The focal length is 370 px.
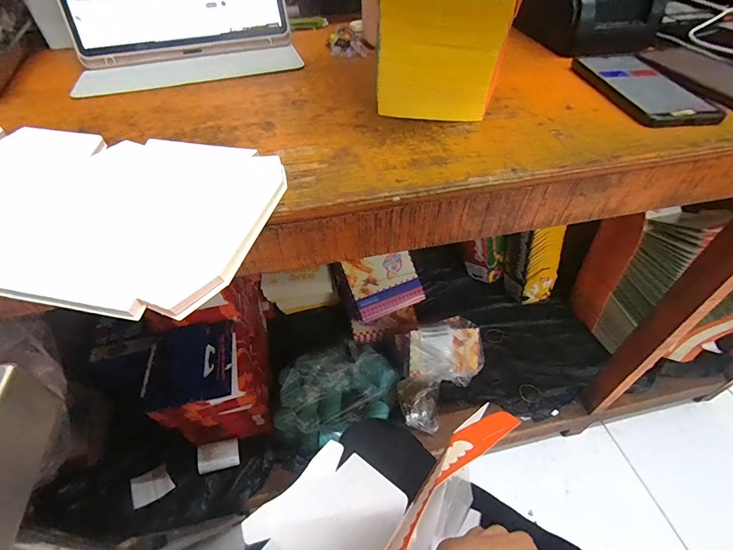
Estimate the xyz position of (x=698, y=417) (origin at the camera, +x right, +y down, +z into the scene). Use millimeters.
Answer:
(872, 375, 992)

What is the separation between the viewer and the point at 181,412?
68.8cm

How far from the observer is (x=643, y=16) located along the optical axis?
496mm

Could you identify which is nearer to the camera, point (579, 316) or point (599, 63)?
point (599, 63)

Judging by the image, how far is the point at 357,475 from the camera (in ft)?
1.64

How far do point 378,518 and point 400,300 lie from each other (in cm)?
55.3

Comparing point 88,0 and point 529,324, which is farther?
point 529,324

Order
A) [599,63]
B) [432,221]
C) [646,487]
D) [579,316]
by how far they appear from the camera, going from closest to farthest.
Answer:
1. [432,221]
2. [599,63]
3. [646,487]
4. [579,316]

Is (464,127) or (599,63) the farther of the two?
(599,63)

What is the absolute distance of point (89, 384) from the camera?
0.81 m

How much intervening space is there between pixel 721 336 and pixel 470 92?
939mm

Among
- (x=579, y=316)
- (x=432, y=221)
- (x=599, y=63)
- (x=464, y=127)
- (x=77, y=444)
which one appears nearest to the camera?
(x=432, y=221)

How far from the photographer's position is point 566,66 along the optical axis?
48.2 cm

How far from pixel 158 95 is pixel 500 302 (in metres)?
0.98

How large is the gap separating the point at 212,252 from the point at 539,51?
21.41 inches

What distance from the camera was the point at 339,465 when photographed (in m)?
0.51

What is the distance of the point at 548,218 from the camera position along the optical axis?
0.35m

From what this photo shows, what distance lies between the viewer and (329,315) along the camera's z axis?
107.7 cm

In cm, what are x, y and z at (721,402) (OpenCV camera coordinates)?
(96.2, 34.6, 102.4)

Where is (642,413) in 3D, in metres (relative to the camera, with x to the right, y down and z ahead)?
(0.729, 0.368, 0.997)

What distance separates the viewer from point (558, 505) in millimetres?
874

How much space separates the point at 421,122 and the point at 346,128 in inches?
2.97

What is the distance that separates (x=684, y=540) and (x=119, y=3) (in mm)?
1440
